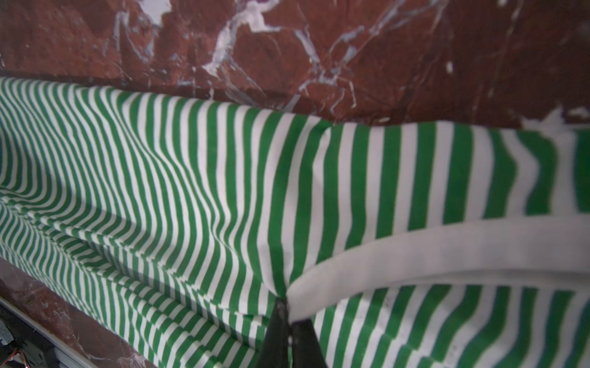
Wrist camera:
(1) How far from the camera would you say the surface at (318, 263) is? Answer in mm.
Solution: 93
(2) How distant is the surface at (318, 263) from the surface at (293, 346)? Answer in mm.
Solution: 31
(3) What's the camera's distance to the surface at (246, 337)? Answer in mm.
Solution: 131
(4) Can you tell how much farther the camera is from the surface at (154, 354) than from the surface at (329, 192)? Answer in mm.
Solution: 71
